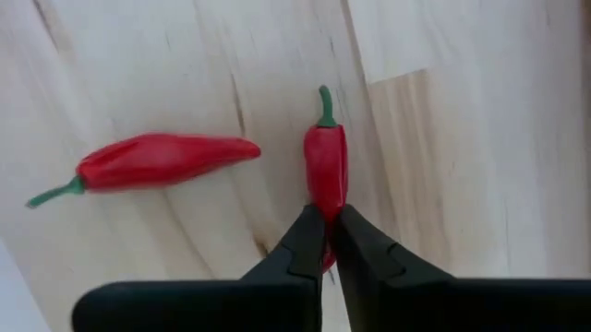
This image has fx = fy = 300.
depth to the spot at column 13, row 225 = 9.6 centimeters.
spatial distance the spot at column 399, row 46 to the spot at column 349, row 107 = 2.7 centimeters.
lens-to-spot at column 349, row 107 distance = 10.5 centimeters.
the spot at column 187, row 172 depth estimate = 9.3 centimeters.
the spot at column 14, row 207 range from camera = 9.6 centimeters.
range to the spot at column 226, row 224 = 10.6 centimeters.
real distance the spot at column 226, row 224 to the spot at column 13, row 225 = 6.8 centimeters.
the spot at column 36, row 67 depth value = 9.0 centimeters.
